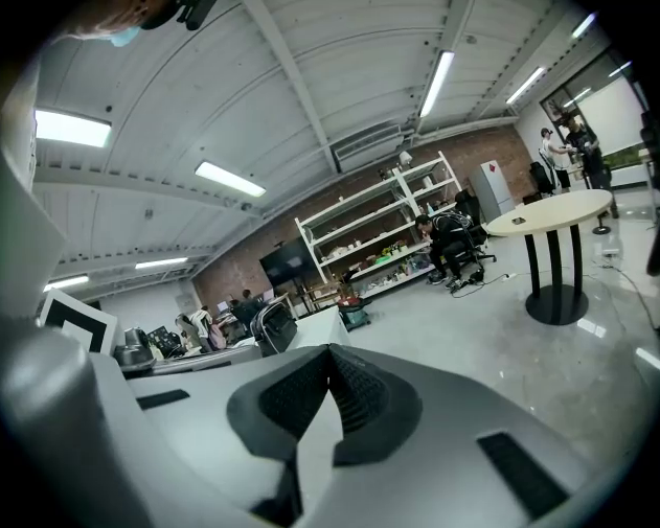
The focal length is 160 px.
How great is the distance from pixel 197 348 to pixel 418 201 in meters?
4.297

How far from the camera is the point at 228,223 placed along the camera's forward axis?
331.5cm

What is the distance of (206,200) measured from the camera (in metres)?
2.061

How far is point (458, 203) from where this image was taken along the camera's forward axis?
2.052 meters

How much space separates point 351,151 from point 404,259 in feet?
7.307

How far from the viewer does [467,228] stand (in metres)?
1.719

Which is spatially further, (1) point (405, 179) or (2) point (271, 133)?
(1) point (405, 179)

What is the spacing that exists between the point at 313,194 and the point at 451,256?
115.07 inches

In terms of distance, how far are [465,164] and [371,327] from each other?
13.150ft

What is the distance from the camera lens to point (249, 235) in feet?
12.509

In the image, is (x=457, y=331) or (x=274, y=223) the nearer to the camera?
(x=457, y=331)

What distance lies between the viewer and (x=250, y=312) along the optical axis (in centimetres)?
285.3

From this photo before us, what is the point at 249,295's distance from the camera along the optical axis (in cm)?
315.4

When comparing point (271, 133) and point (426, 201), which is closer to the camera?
point (271, 133)

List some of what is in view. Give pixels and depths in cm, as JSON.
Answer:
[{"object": "bag", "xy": [274, 324], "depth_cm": 57.3}]

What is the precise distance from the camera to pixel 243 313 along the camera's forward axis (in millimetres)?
2768

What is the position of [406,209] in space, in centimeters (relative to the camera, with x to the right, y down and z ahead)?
(147.8, -105.9, 280.1)

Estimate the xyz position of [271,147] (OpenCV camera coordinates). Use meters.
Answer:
(-0.856, -1.695, 1.931)
